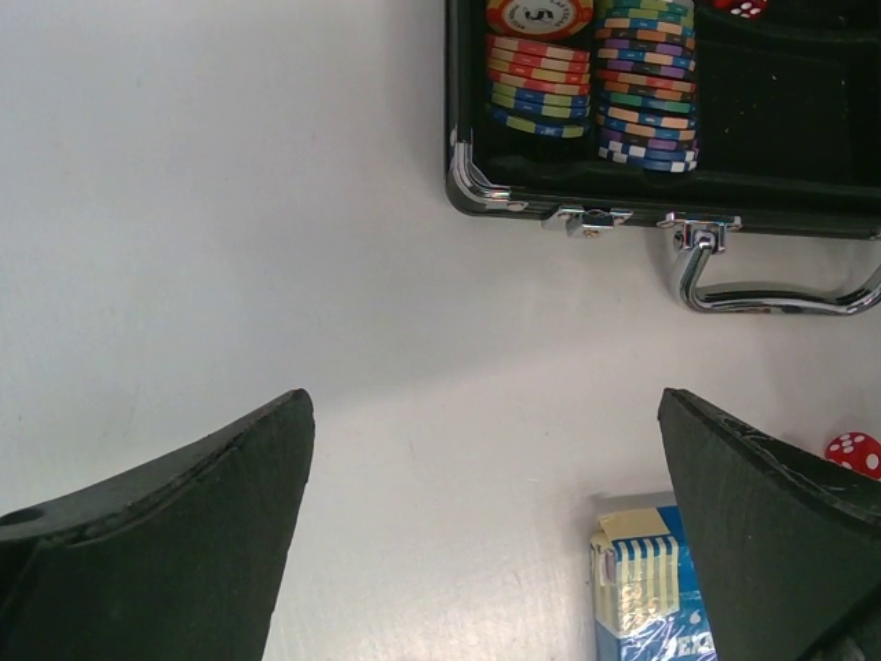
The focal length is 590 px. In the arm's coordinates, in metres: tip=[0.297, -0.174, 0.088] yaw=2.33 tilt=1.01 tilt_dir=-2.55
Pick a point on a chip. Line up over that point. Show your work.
Chip: at (527, 47)
Spot straight below the gripper: (432, 402)
Gap right in the image ≈ 0.025 m
Gap up in the image ≈ 0.122 m
Image right, in the arm's axes = (cos(yaw), sin(yaw)) = (cos(2.33), sin(2.33)) = (-0.688, 0.725)
Image up, in the arm's axes = (-sin(yaw), cos(yaw)) = (-0.725, -0.688)
Move = gap right · image right + gap up · image up = 0.025 · (-0.688, 0.725) + 0.122 · (-0.725, -0.688) = (-0.106, -0.066) m
New position = tip + move = (0.297, -0.174) + (-0.106, -0.066) = (0.191, -0.240) m
Length of the move = √((-0.106)² + (-0.066)²) = 0.125 m
Lined up to begin with (within 0.02 m)? 0.125 ≥ 0.02, so no
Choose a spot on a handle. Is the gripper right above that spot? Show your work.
Handle: at (698, 237)
Spot straight below the gripper: (432, 402)
Gap right in the image ≈ 0.098 m
Gap up in the image ≈ 0.063 m
Image right, in the arm's axes = (cos(yaw), sin(yaw)) = (cos(2.33), sin(2.33)) = (-0.688, 0.725)
Image up, in the arm's axes = (-sin(yaw), cos(yaw)) = (-0.725, -0.688)
Move = gap right · image right + gap up · image up = 0.098 · (-0.688, 0.725) + 0.063 · (-0.725, -0.688) = (-0.113, 0.028) m
New position = tip + move = (0.297, -0.174) + (-0.113, 0.028) = (0.184, -0.146) m
Length of the move = √((-0.113)² + 0.028²) = 0.116 m
Lined up (within 0.02 m)? 0.116 ≥ 0.02, so no
